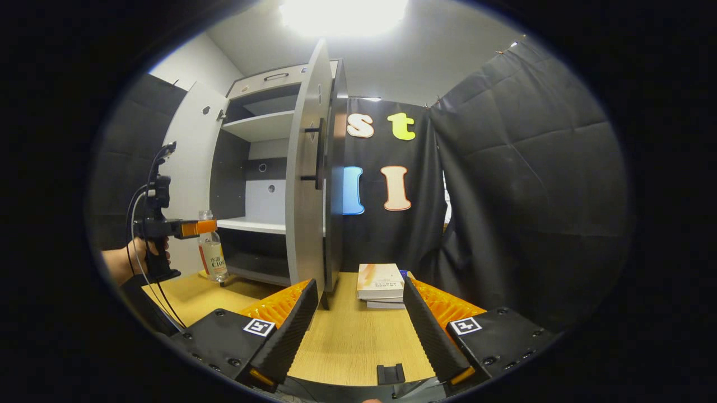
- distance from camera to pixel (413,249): 39 in
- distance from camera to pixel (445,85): 47 in
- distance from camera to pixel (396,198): 40 in
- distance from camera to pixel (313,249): 14 in
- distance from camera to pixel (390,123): 42 in
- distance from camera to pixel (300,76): 18 in
